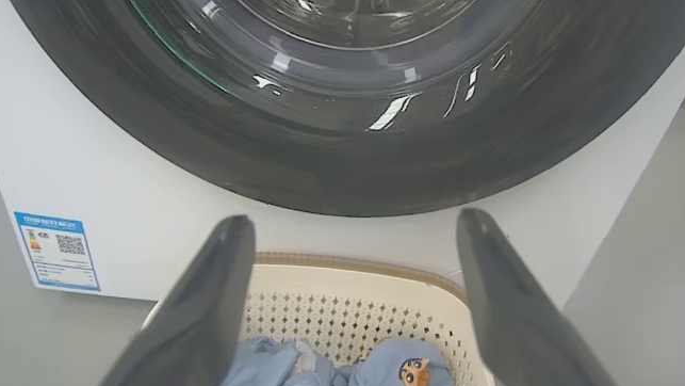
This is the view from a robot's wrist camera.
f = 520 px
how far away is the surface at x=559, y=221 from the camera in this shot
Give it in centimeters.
51.1cm
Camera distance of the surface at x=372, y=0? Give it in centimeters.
42.7cm
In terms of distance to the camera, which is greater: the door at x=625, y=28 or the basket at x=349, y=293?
the basket
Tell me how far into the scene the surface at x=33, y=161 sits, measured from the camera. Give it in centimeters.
49.2cm
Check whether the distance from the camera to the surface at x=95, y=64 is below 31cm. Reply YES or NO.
NO
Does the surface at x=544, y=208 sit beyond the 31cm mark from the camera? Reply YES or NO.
YES
